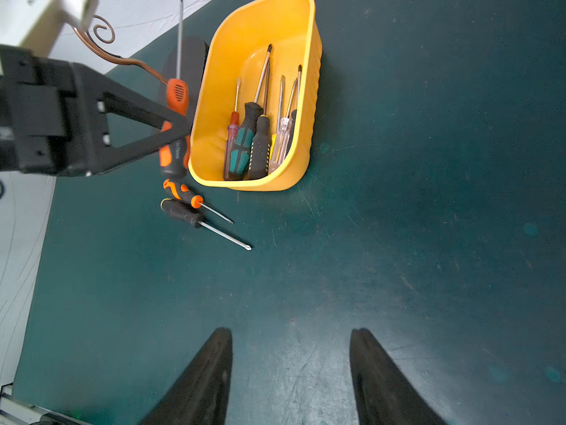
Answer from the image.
### which one closer to camera, the worktop near (x=454, y=220) or pixel (x=263, y=121)?
The worktop near (x=454, y=220).

### Pixel (x=113, y=366) and pixel (x=356, y=260): which one is nearer to the camera?
Pixel (x=356, y=260).

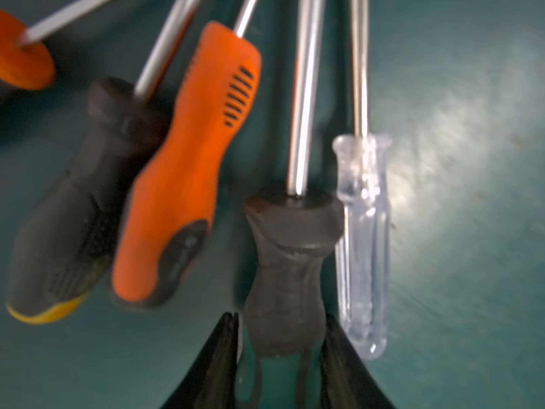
### which one closer to camera, pixel (x=523, y=165) or pixel (x=134, y=373)?
Pixel (x=523, y=165).

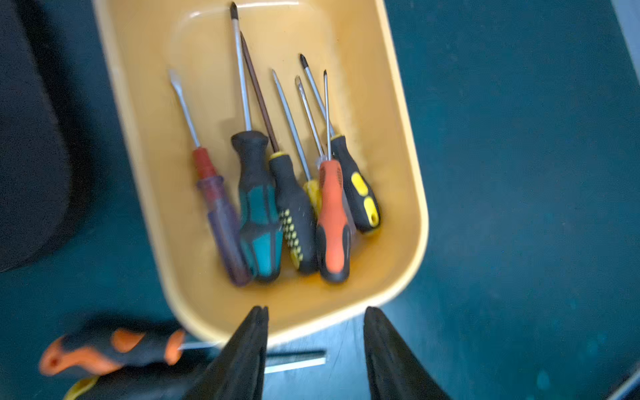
### which one closer to camera, the yellow storage box near (x=419, y=215) or pixel (x=501, y=225)?
The yellow storage box near (x=419, y=215).

